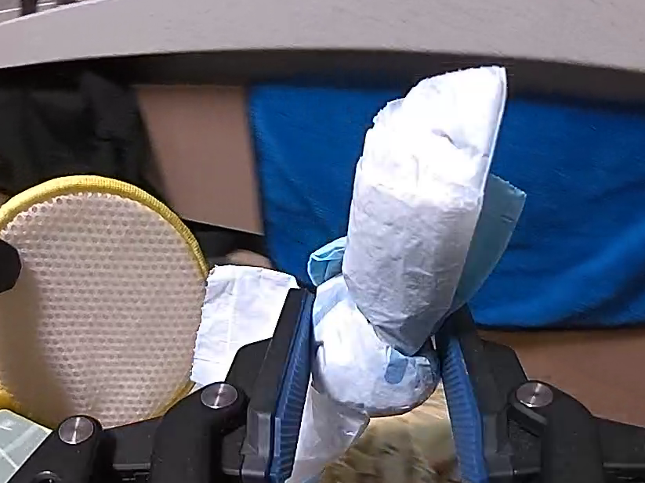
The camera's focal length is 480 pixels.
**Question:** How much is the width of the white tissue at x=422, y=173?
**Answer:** 2.3 cm.

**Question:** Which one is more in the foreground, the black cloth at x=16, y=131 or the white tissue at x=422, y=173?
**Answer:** The white tissue.

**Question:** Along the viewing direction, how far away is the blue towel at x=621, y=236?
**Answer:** 29.3 cm.

